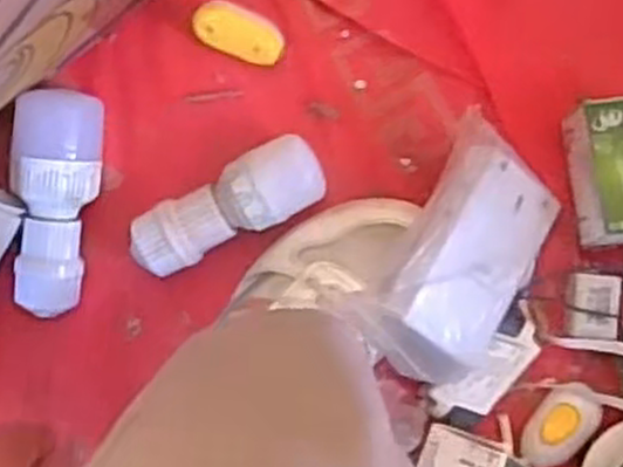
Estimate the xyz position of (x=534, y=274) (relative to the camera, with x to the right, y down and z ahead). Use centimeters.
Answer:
(14.1, 2.5, 62.0)

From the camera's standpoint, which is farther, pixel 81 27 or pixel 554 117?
pixel 554 117

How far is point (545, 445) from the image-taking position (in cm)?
60.4

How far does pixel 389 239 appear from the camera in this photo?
1.873ft

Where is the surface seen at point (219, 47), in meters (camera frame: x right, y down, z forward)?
(-0.061, -0.122, 0.604)

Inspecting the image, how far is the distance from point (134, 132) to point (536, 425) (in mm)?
320

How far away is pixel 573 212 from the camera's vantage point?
0.615 m

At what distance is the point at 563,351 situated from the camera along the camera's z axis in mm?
621

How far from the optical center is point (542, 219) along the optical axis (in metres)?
0.598

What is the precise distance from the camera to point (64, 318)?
0.619 meters

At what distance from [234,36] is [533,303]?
25.9 cm

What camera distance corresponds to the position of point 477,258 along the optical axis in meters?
0.575

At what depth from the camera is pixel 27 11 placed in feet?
1.450

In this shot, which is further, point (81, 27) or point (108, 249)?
point (108, 249)

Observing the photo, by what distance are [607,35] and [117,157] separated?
32.6cm

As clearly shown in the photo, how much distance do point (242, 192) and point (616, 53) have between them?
0.255m

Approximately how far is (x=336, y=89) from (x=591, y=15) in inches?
6.61

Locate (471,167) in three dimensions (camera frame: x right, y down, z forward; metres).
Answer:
(0.093, -0.039, 0.562)

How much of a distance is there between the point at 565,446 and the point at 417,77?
25.0 cm

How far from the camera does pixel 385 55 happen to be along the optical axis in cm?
62.9
